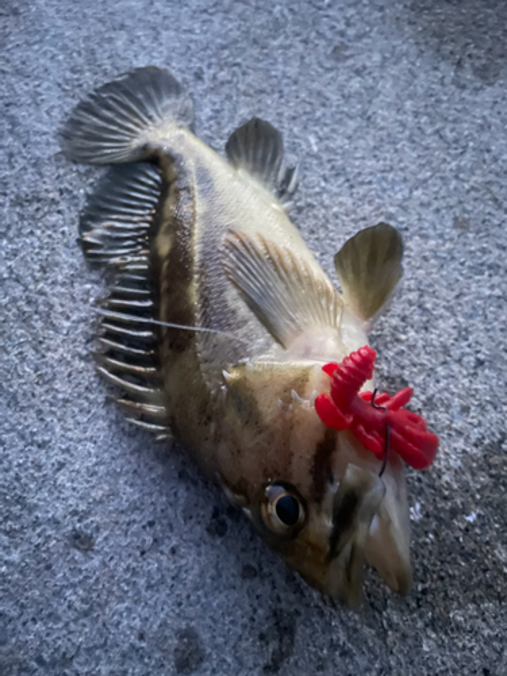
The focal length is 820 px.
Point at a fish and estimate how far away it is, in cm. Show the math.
Location: (246, 330)
Edges: (108, 83), (392, 590)
Size in pixels = √((392 - 108)² + (590 - 83)²) = 581 px
Real size ≈ 16.3 cm
Depth = focal length × real size / size in pixels = 820 × 16.3 / 581 = 23.0 cm
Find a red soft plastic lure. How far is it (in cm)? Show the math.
Location: (373, 417)
Edges: (323, 367), (431, 461)
Size in pixels = √((431 - 323)² + (461 - 367)²) = 143 px
Real size ≈ 3.5 cm
Depth = focal length × real size / size in pixels = 820 × 3.5 / 143 = 20.1 cm
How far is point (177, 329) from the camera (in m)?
0.233
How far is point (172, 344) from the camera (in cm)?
23.4
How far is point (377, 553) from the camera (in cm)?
20.3
